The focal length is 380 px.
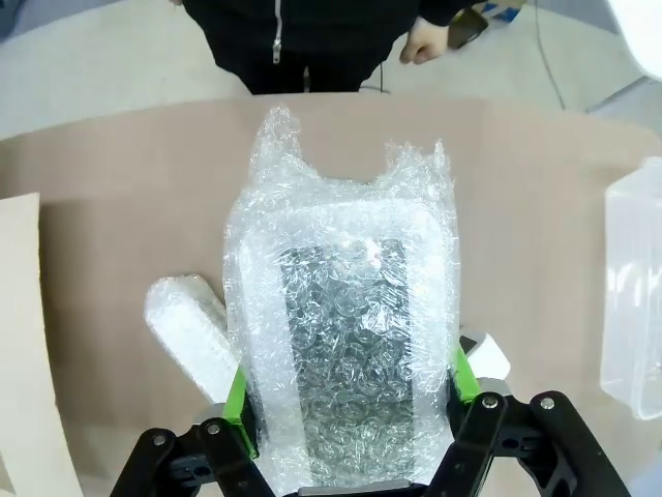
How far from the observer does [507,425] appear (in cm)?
9.0

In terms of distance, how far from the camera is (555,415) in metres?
0.09

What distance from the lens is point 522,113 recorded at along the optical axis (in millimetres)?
418

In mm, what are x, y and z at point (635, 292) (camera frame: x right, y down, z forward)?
(363, 48, 336)

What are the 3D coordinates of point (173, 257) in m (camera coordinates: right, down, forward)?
(-0.170, 0.006, 0.382)

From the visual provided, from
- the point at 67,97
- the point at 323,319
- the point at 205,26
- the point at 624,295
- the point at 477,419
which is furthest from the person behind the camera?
the point at 67,97

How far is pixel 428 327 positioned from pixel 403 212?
38mm

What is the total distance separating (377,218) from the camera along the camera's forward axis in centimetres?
11.0

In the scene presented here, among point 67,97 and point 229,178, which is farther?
point 67,97

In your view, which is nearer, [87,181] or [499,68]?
[87,181]

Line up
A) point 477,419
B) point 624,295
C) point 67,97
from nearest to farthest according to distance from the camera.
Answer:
1. point 477,419
2. point 624,295
3. point 67,97

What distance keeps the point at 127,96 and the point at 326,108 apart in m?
1.25

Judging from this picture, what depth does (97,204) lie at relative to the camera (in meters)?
0.38

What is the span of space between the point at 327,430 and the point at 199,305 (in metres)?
0.22

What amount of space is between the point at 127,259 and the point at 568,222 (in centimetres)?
53.8

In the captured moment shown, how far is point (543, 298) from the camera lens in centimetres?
40.7

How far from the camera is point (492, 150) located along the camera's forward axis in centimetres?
41.2

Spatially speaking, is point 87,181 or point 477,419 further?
point 87,181

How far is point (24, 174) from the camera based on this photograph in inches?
14.58

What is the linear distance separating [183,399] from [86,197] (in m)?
0.26

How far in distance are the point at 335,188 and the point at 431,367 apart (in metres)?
0.07

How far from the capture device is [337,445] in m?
0.12

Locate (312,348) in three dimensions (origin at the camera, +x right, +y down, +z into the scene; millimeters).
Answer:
(-5, 30, 114)
